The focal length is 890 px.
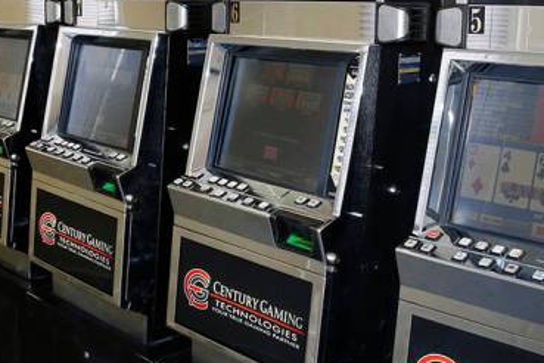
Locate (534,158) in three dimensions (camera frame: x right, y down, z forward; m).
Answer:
(0.52, -0.05, 1.78)

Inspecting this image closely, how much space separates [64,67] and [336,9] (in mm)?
1371

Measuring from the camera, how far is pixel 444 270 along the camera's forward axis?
5.91ft

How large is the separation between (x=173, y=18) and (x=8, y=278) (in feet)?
4.72

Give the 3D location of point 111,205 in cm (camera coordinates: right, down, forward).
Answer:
(-51, 8, 285)

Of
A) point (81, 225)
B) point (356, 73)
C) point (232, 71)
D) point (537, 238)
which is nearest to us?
point (537, 238)

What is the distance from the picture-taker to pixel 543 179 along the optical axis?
1767 millimetres

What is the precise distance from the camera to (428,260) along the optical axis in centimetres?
182

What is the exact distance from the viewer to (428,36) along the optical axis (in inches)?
85.1

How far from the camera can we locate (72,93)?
3220 mm

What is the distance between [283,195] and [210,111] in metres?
0.40

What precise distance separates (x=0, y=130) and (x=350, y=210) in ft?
6.09

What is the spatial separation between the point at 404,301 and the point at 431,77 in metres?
0.62

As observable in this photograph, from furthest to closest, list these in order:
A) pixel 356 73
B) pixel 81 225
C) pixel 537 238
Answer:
pixel 81 225 > pixel 356 73 > pixel 537 238

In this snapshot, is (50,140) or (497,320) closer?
(497,320)

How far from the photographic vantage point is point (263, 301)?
90.7 inches

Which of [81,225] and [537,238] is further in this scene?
[81,225]

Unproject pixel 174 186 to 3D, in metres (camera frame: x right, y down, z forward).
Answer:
(-0.27, 0.01, 2.50)

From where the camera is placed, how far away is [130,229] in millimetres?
2806

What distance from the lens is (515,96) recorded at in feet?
6.01

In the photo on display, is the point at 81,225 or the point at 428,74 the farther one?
the point at 81,225

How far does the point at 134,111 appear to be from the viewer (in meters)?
2.92

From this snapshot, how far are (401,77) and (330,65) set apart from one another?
0.19 metres
